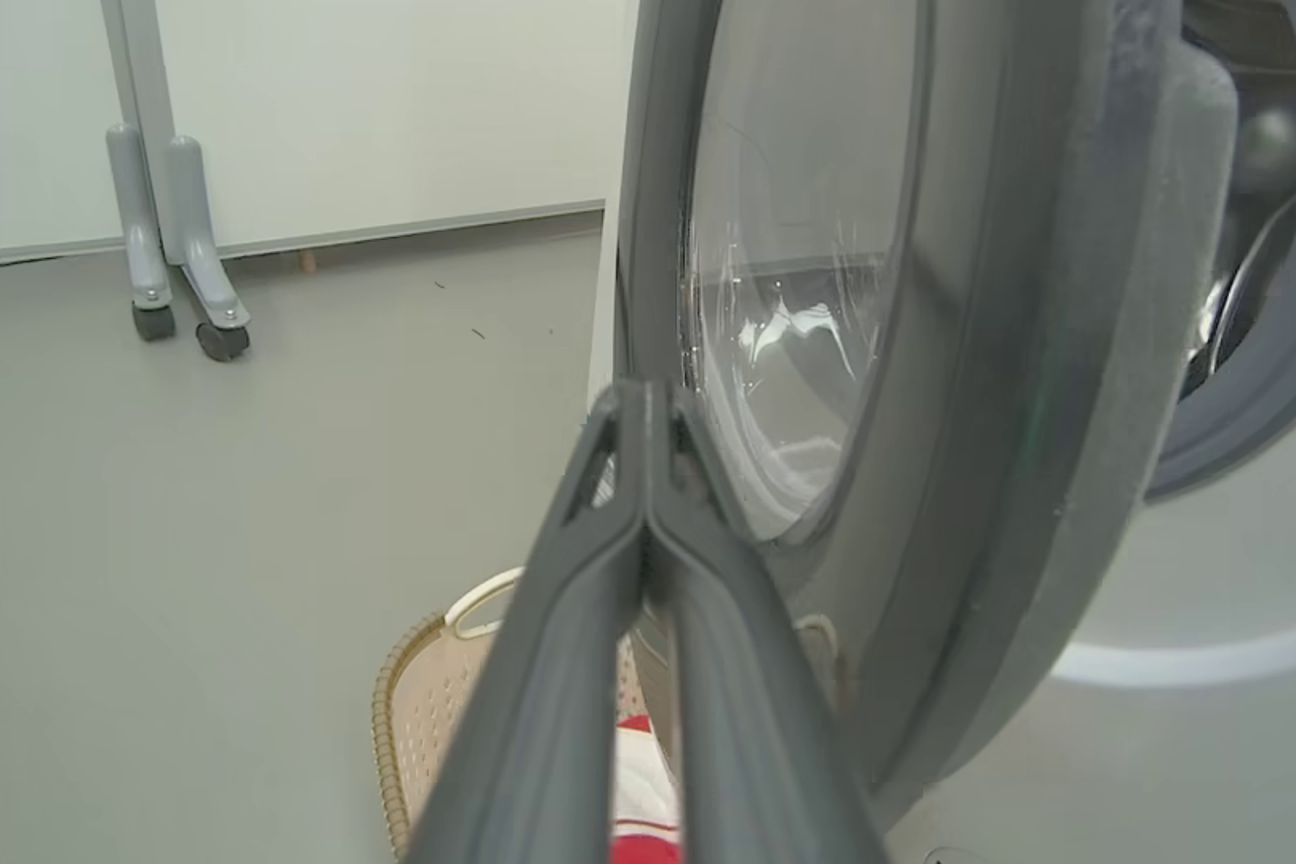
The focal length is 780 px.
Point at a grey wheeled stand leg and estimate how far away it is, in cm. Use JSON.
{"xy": [122, 140], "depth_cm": 109.1}
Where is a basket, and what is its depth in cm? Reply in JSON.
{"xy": [442, 652], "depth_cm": 51.1}
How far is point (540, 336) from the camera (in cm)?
120.3
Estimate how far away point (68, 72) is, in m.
1.061
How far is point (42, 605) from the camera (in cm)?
68.8
